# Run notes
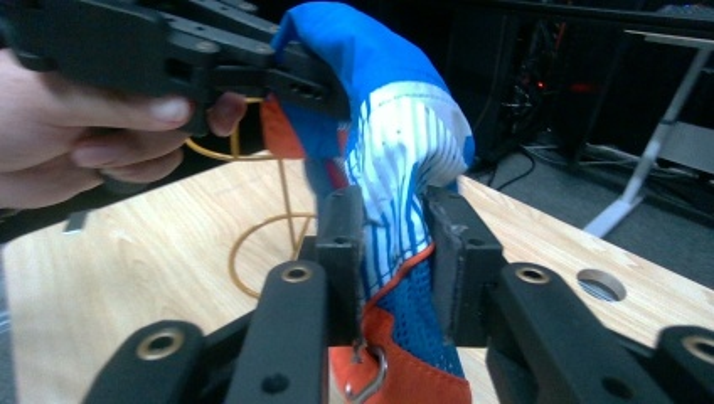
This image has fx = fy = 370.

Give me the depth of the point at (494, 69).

About 138.1 cm

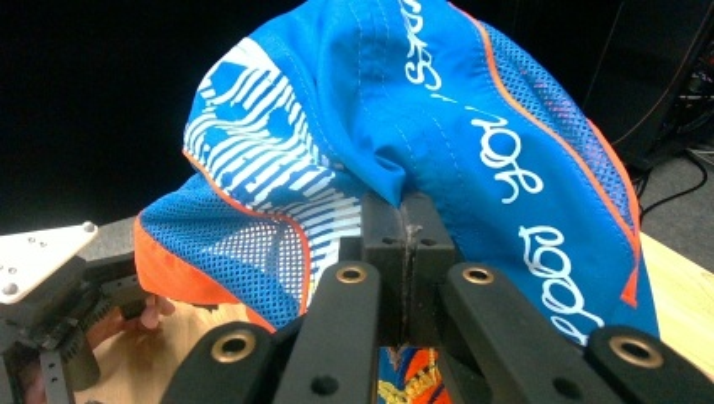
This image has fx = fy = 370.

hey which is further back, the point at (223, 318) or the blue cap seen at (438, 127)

The point at (223, 318)

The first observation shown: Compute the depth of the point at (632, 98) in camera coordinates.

About 150.9 cm

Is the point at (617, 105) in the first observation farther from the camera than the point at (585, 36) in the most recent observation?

Yes

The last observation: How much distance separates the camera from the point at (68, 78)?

About 77.9 cm

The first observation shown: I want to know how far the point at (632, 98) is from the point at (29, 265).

About 194.5 cm

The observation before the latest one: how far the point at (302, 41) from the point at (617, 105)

About 183.5 cm

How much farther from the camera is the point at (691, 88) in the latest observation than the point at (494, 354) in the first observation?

125.2 cm

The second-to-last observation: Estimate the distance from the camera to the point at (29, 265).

About 44.3 cm

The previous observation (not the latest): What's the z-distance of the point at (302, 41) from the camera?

About 15.0 cm

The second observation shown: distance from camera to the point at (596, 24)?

About 109.7 cm

